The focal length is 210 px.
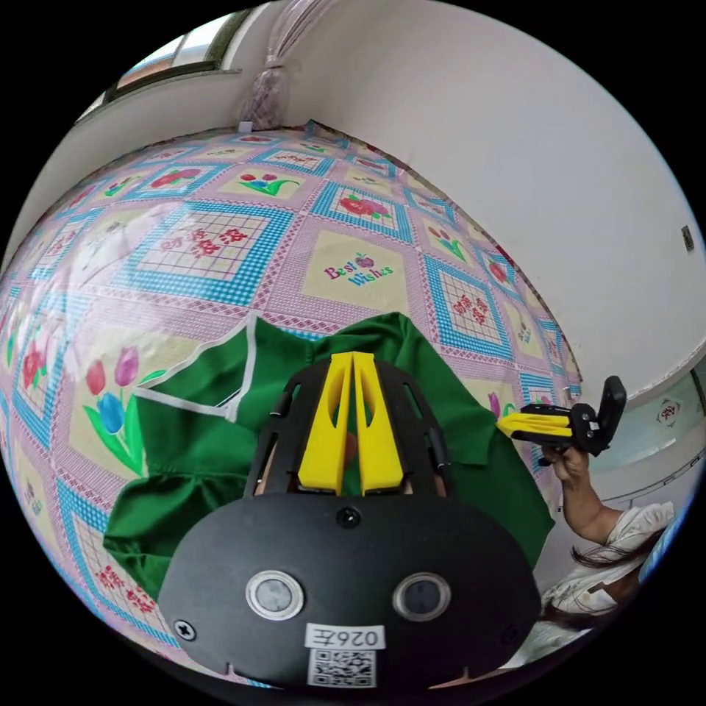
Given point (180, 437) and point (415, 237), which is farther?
point (415, 237)

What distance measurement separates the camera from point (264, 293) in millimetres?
236

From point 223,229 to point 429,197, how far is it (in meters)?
0.790

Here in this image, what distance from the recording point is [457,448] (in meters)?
0.236

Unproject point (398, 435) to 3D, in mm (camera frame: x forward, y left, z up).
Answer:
(76, -16, -29)

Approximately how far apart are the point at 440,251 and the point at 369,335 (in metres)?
0.356

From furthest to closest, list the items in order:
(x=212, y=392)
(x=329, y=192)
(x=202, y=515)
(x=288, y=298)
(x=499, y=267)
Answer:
(x=499, y=267) > (x=329, y=192) > (x=288, y=298) > (x=212, y=392) > (x=202, y=515)

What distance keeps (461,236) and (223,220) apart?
26.94 inches

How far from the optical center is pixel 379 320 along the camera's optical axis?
0.271 meters

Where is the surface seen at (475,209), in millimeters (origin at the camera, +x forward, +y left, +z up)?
(608, -473, 591)

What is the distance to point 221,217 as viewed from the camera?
10.21 inches

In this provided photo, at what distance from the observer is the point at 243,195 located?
0.299 metres

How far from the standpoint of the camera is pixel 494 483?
0.240 meters

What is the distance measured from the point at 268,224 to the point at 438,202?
73.7 centimetres

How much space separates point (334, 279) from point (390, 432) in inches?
10.02

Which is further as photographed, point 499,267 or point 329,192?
point 499,267

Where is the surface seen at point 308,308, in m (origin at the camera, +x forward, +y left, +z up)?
(0.250, 0.058, 0.063)

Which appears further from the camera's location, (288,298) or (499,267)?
(499,267)

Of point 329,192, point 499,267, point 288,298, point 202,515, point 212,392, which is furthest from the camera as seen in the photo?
point 499,267

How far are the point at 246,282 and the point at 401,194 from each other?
62.4 cm

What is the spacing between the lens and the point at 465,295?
0.404 meters

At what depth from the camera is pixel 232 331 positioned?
0.202 m

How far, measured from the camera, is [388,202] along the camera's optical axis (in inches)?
18.90
